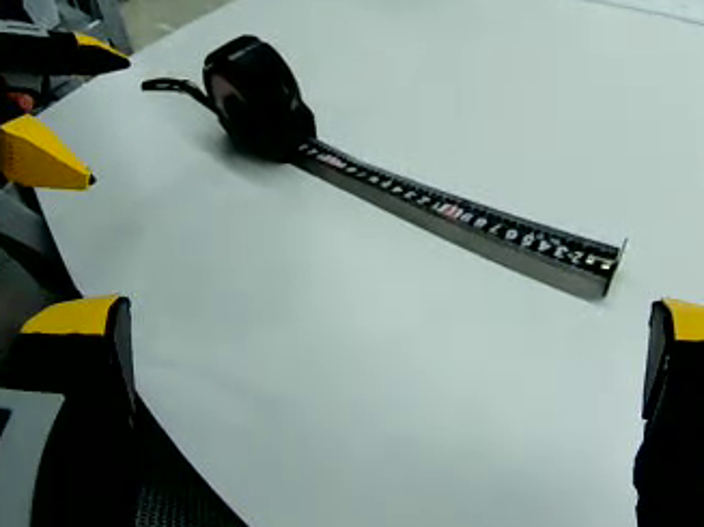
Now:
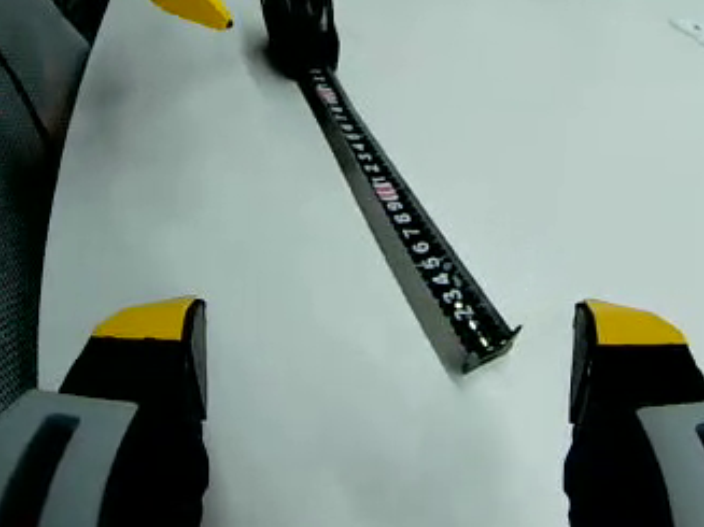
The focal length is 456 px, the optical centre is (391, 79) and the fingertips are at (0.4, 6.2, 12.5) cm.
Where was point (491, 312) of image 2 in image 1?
[595, 245]
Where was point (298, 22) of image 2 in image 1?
[264, 109]
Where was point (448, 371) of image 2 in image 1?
[592, 302]
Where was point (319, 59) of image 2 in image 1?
[300, 134]
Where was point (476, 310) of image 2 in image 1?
[585, 250]
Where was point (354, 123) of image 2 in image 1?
[375, 174]
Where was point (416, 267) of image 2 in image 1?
[520, 251]
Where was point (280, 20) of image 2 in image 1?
[243, 113]
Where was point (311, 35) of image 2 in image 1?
[284, 116]
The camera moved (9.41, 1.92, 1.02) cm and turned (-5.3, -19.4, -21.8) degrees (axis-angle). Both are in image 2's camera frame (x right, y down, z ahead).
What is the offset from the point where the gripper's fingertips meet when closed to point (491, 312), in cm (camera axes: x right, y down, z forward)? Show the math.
In image 1: (595, 245)
Lens distortion: significant, but it mostly cancels in the depth
Corrected for the turn = (595, 245) rotated by (5.3, 19.4, 21.8) degrees = (712, 335)
Parallax in x = 712 - 491 = 221 px
Pixels from centre = 712 - 391 = 321 px
Depth = (focal length × move right - pixels from centre × move ahead) / parallax = (456 × 9.41 - 321 × 1.02) / 221 = (4290.96 - 327.42) / 221 = 3963.54 / 221 = 17.9 cm
Right of the camera ≈ 4.4 cm
Down from the camera ≈ 10.3 cm
Offset = (right, down, depth) - fingertips = (4.4, 10.3, 17.9) - (0.4, 6.2, 12.5) = (4.0, 4.1, 5.4) cm
Would the fingertips close on that exact spot? no
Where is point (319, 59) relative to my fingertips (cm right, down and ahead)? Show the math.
In image 1: (300, 134)
Lens distortion: small
Corrected for the turn = (300, 134) rotated by (5.3, 19.4, 21.8) degrees = (447, 84)
Parallax in x = 447 - 319 = 128 px
Pixels from centre = 447 - 391 = 56 px
Depth = (focal length × move right - pixels from centre × move ahead) / parallax = (456 × 9.41 - 56 × 1.02) / 128 = (4290.96 - 57.12) / 128 = 4233.84 / 128 = 33.1 cm
Right of the camera = (x - centre x) × depth / focal length = (319 - 391) × 33.1 / 456 = -5.2 cm
Down from the camera = (y - centre y) × depth / focal length = (59 - 79) × 33.1 / 456 = -1.5 cm
Offset = (right, down, depth) - fingertips = (-5.2, -1.5, 33.1) - (0.4, 6.2, 12.5) = (-5.6, -7.7, 20.6) cm
Would the fingertips close on that exact spot? no
